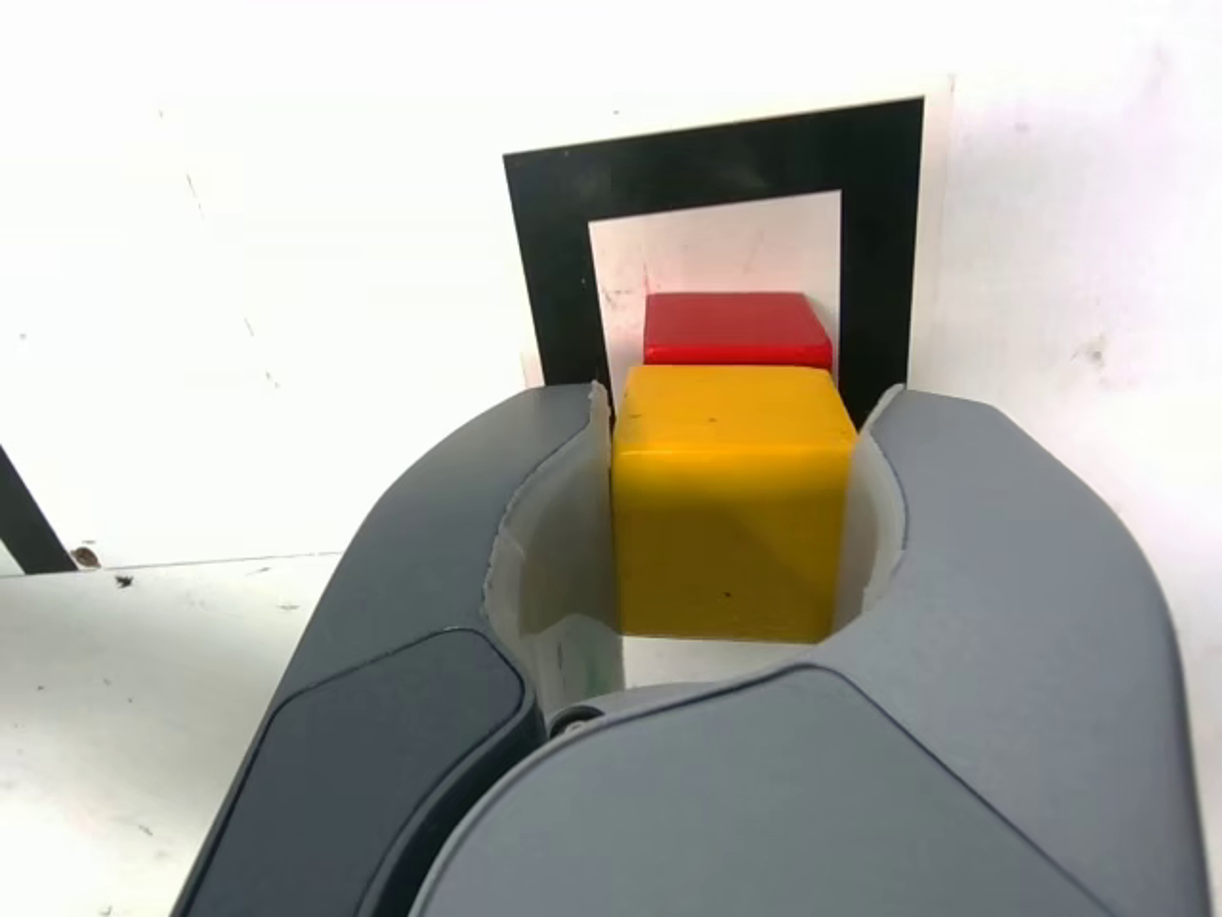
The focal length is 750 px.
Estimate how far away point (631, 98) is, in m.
0.170
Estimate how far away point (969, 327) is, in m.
0.192
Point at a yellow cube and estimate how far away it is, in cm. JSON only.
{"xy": [726, 501], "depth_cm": 11.5}
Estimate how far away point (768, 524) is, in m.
0.116
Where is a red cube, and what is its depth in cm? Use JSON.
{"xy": [739, 325], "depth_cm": 16.6}
